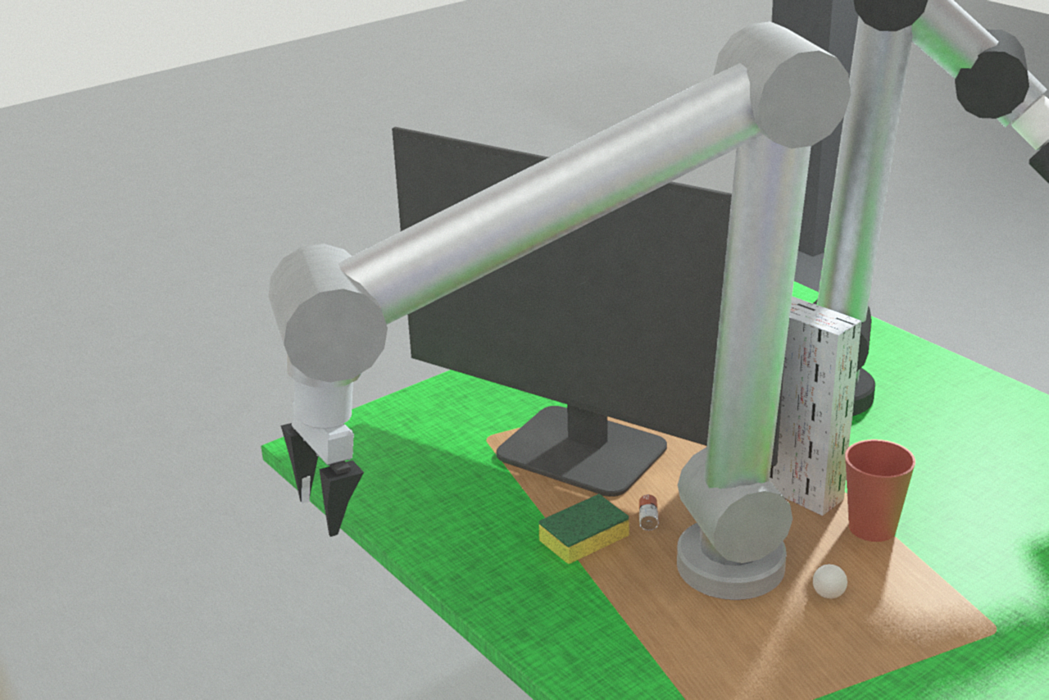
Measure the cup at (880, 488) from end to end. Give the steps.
Physical size ~ 13.5 cm
Edge pixels: (880, 440), (880, 541)
Size in the image = 541 - 440 = 101 px
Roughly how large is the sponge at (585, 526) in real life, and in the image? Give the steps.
Physical size ~ 11.3 cm
Edge pixels: (546, 545), (621, 510)
Size in the image = sqrt((621 - 546)**2 + (545 - 510)**2) = 83 px
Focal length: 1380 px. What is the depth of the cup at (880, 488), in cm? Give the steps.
Depth = focal length * physical size / size in the image = 1380 * 13.5 / 101 = 184.5 cm
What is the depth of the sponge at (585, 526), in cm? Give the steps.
Depth = focal length * physical size / size in the image = 1380 * 11.3 / 83 = 187.9 cm
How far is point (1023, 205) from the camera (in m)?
4.419
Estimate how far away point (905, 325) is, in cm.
374.8
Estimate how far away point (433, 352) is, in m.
2.150
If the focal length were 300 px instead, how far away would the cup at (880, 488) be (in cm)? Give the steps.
Depth = focal length * physical size / size in the image = 300 * 13.5 / 101 = 40.1 cm
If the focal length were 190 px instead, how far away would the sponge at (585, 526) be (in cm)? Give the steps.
Depth = focal length * physical size / size in the image = 190 * 11.3 / 83 = 25.9 cm
